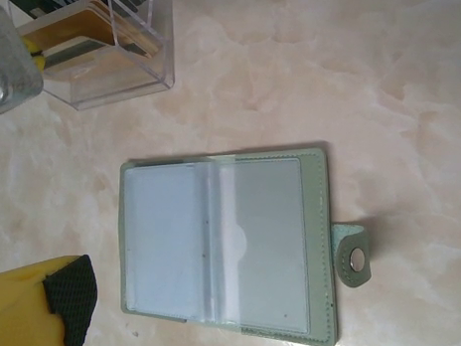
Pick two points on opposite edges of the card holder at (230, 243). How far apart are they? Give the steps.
Actual size: about 10.3 cm
Edge pixels: (241, 154), (247, 333)
Apparent size = sqrt((247 - 241)^2 + (333 - 154)^2) = 179 px
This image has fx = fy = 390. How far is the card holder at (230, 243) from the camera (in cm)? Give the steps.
Distance from the camera = focal length * actual size / apparent size = 390 * 10.3 / 179 = 22.4 cm
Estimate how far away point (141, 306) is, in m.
0.265
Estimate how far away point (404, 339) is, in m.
0.188
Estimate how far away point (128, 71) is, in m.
0.292
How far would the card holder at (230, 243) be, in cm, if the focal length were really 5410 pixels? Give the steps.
Distance from the camera = focal length * actual size / apparent size = 5410 * 10.3 / 179 = 311.3 cm
